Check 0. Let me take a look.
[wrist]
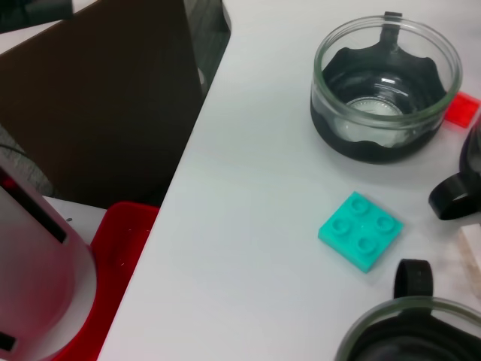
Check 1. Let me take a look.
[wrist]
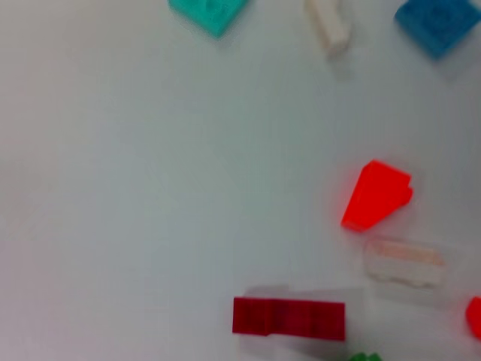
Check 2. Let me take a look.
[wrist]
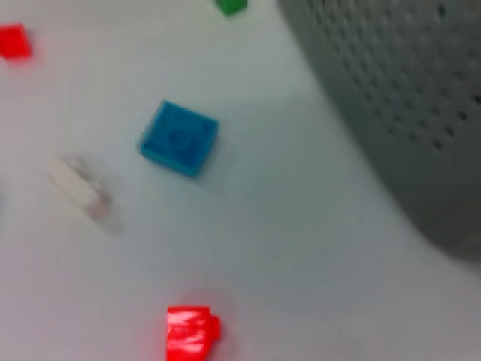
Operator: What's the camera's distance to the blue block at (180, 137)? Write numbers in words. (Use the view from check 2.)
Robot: twenty-three centimetres
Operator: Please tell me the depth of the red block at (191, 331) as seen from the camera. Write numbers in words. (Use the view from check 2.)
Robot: eighteen centimetres
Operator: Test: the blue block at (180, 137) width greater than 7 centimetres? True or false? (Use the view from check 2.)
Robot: false
